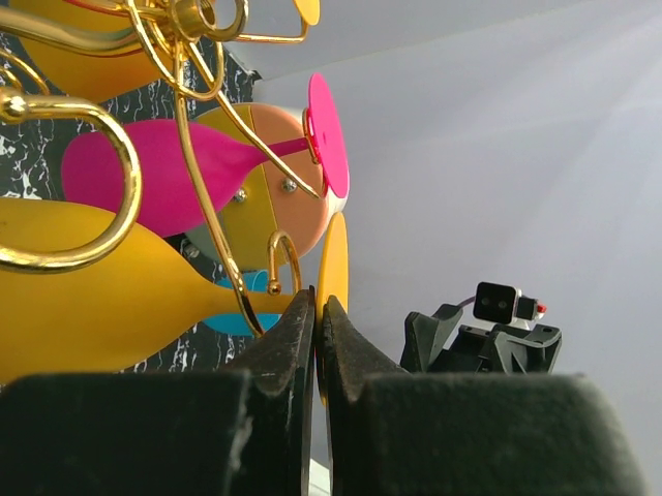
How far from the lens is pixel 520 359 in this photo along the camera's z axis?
32.4 centimetres

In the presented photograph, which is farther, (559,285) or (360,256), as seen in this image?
(360,256)

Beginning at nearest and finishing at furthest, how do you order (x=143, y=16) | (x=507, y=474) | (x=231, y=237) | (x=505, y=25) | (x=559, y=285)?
(x=507, y=474), (x=143, y=16), (x=231, y=237), (x=559, y=285), (x=505, y=25)

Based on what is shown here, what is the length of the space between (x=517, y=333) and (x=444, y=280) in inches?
15.39

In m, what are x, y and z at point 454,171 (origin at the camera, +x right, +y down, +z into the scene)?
(0.257, -0.156, 0.794)

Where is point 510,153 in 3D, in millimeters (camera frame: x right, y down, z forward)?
(353, -184, 760)

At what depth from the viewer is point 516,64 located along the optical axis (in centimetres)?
79.0

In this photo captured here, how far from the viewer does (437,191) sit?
2.626 ft

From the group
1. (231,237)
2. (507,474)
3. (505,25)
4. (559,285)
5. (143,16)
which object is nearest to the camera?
(507,474)

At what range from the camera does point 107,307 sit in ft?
0.488

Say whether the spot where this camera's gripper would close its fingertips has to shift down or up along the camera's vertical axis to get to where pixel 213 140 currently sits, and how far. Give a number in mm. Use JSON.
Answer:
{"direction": "up", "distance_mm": 88}

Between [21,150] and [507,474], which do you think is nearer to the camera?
[507,474]

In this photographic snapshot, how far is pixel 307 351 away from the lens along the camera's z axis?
98 millimetres

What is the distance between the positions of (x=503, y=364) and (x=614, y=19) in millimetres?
797

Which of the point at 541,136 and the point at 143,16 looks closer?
the point at 143,16

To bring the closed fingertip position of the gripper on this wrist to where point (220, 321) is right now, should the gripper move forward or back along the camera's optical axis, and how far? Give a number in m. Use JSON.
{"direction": "forward", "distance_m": 0.367}

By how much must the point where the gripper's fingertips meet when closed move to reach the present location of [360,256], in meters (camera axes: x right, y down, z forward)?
(0.078, -0.006, 0.688)

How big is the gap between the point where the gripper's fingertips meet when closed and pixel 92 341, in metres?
0.086

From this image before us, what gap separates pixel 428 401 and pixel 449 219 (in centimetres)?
79.0

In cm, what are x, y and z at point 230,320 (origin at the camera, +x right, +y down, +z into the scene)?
(-11.6, 8.7, 50.3)

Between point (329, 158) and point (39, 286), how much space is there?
16.4 cm

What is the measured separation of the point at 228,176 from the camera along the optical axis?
0.254 meters

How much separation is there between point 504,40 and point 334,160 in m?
0.757

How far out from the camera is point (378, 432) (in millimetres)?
31

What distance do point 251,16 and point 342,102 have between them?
25.7 cm

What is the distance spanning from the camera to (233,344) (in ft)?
2.434

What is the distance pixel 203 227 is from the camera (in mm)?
588
